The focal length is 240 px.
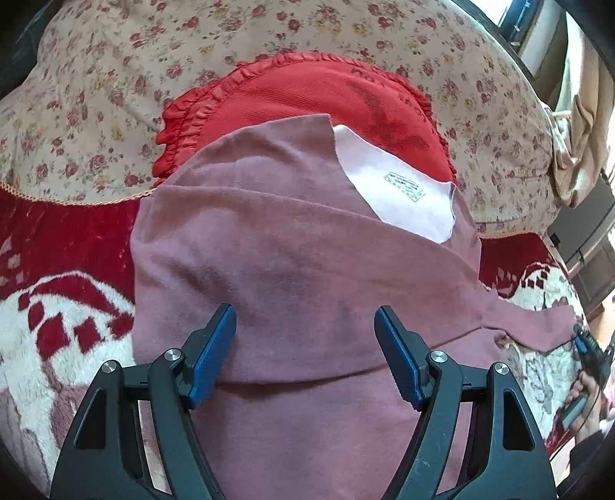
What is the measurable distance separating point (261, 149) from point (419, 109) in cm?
21.8

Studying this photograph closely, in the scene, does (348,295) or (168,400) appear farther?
(348,295)

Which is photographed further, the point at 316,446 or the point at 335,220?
the point at 335,220

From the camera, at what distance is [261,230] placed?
15.5 cm

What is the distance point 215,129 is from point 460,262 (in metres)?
0.297

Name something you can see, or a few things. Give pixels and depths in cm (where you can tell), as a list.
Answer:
- floral sheet (115, 77)
- dusty pink garment (288, 262): 15.6 cm
- red ruffled cushion (308, 92): 19.0 cm

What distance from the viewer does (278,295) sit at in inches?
5.89

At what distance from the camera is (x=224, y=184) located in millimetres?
162

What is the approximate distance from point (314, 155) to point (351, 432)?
0.205m

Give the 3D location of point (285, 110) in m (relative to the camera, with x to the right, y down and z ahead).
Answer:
(-0.018, -0.129, 0.189)

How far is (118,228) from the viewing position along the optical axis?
156 millimetres

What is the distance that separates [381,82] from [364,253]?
0.216 metres

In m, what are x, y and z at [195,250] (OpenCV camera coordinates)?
(-0.070, -0.001, 0.140)

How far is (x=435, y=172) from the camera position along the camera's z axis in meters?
0.245

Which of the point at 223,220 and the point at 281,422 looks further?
the point at 223,220

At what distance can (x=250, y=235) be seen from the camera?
15.3cm

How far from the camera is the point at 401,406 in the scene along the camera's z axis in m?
0.138

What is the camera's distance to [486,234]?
0.397m
